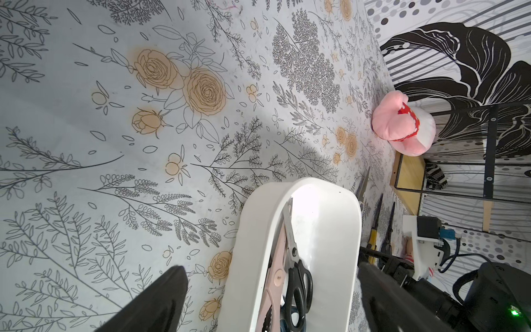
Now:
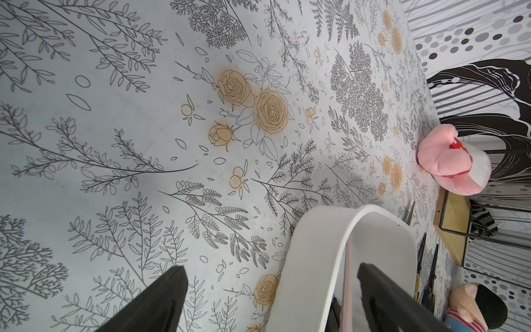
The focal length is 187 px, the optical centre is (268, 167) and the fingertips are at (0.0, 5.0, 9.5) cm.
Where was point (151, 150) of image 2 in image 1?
[60, 145]
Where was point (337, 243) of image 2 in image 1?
[270, 219]
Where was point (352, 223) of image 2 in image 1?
[285, 198]
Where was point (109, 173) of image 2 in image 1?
[10, 176]
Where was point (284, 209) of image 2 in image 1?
[233, 189]
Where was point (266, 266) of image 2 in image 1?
[218, 245]
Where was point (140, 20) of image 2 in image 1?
out of view
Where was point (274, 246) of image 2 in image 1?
[225, 225]
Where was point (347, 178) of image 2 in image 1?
[299, 152]
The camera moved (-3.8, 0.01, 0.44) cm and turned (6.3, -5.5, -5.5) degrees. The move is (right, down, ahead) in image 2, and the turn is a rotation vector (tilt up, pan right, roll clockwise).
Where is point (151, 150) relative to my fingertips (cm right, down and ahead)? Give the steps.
Match in image 1: (60, 145)
Lens distortion: small
Corrected for the turn = (60, 145) rotated by (-6.3, 5.5, 5.5) degrees = (100, 150)
Disparity in x = 100 - 151 = -51 px
Pixels from centre = 100 - 268 = -168 px
Depth = (focal length × move right - pixels from centre × move ahead) / disparity = (187 × (-3.8) - (-168) × 0.44) / (-51) = (-710.6 - (-73.92)) / (-51) = -636.68 / (-51) = 12.5 cm
Right of the camera = (x - centre x) × depth / focal length = (151 - 268) × 12.5 / 187 = -7.8 cm
Down from the camera = (y - centre y) × depth / focal length = (150 - 167) × 12.5 / 187 = -1.1 cm
From the fingertips = (right, down, depth) - fingertips = (-7.8, -1.1, 12.5) - (0.0, 5.0, 9.5) = (-7.8, -6.1, 3.0) cm
Between the fingers? no
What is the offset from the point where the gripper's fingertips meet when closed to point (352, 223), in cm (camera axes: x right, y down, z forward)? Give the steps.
Match in image 1: (285, 198)
Lens distortion: small
Corrected for the turn = (285, 198) rotated by (-6.3, 5.5, 5.5) degrees = (300, 223)
Disparity in x = 300 - 352 = -52 px
Pixels from centre = 300 - 268 = 32 px
Depth = (focal length × move right - pixels from centre × move ahead) / disparity = (187 × (-3.8) - 32 × 0.44) / (-52) = (-710.6 - 14.08) / (-52) = -724.68 / (-52) = 13.9 cm
Right of the camera ≈ 6.2 cm
Down from the camera ≈ 4.0 cm
From the fingertips = (right, down, depth) - fingertips = (6.2, 4.0, 13.9) - (0.0, 5.0, 9.5) = (6.2, -1.0, 4.4) cm
Between the fingers? no
